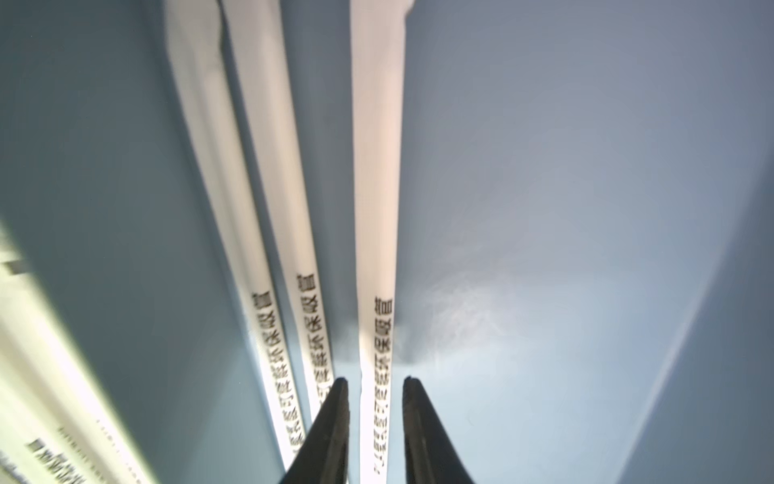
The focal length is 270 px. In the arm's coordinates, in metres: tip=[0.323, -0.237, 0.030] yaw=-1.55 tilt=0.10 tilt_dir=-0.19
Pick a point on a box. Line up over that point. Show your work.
Box: at (544, 167)
Spot straight below the gripper: (382, 373)
Error right in the picture ~ 0.045 m
Error up in the picture ~ 0.071 m
Picture right, in the arm's axes = (cos(yaw), sin(yaw)) = (cos(-1.55), sin(-1.55)) = (0.021, -1.000)
Picture up, in the arm's axes = (-sin(yaw), cos(yaw)) = (1.000, 0.021)
Move = error right * picture right + error up * picture up = 0.045 * (0.021, -1.000) + 0.071 * (1.000, 0.021) = (0.072, -0.044) m
New position = tip + move = (0.323, -0.237) + (0.072, -0.044) = (0.395, -0.281) m
Length of the move = sqrt(0.072**2 + (-0.044)**2) = 0.084 m
Lined up to begin with (within 0.02 m)? 0.084 >= 0.02, so no
